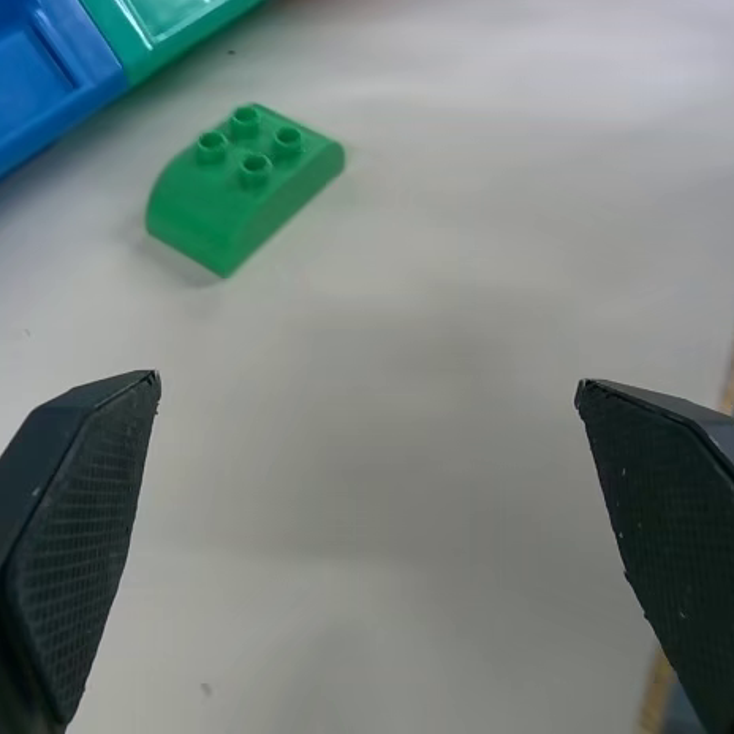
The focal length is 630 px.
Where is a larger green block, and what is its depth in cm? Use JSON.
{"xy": [225, 195], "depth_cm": 17.3}
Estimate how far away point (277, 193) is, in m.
0.177
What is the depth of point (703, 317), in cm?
17.1
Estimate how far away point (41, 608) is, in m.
0.061
